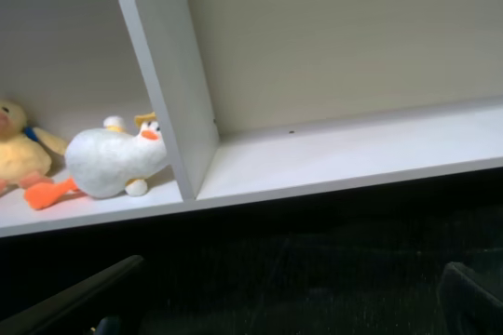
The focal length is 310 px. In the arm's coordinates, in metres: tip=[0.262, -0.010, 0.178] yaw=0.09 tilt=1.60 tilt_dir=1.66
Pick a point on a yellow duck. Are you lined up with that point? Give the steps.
Yellow duck: at (23, 158)
Spot straight below the gripper: below the image
Gap right in the image: about -0.351 m
Gap up in the image: about 0.263 m
Image right, in the arm's axes = (cos(yaw), sin(yaw)) = (cos(0.09), sin(0.09)) = (0.996, 0.090)
Image up, in the arm's axes = (-sin(yaw), cos(yaw)) = (-0.090, 0.996)
Move = gap right * image right + gap up * image up = -0.351 * (0.996, 0.090) + 0.263 * (-0.090, 0.996) = (-0.373, 0.230) m
New position = tip + move = (0.262, -0.010) + (-0.373, 0.230) = (-0.111, 0.220) m
Distance to move = sqrt((-0.373)^2 + 0.230^2) = 0.438 m
Lined up (within 0.02 m)? 0.438 >= 0.02, so no
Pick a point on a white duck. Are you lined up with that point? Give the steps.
White duck: at (115, 158)
Spot straight below the gripper: below the image
Gap right in the image: about -0.196 m
Gap up in the image: about 0.207 m
Image right, in the arm's axes = (cos(yaw), sin(yaw)) = (cos(0.09), sin(0.09)) = (0.996, 0.090)
Image up, in the arm's axes = (-sin(yaw), cos(yaw)) = (-0.090, 0.996)
Move = gap right * image right + gap up * image up = -0.196 * (0.996, 0.090) + 0.207 * (-0.090, 0.996) = (-0.214, 0.189) m
New position = tip + move = (0.262, -0.010) + (-0.214, 0.189) = (0.048, 0.179) m
Distance to move = sqrt((-0.214)^2 + 0.189^2) = 0.286 m
Lined up (within 0.02 m)? 0.286 >= 0.02, so no
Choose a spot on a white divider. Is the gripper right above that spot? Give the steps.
White divider: at (158, 20)
Spot straight below the gripper: below the image
Gap right in the image: about -0.120 m
Gap up in the image: about 0.241 m
Image right, in the arm's axes = (cos(yaw), sin(yaw)) = (cos(0.09), sin(0.09)) = (0.996, 0.090)
Image up, in the arm's axes = (-sin(yaw), cos(yaw)) = (-0.090, 0.996)
Move = gap right * image right + gap up * image up = -0.120 * (0.996, 0.090) + 0.241 * (-0.090, 0.996) = (-0.141, 0.229) m
New position = tip + move = (0.262, -0.010) + (-0.141, 0.229) = (0.121, 0.219) m
Distance to move = sqrt((-0.141)^2 + 0.229^2) = 0.269 m
Lined up (within 0.02 m)? 0.269 >= 0.02, so no
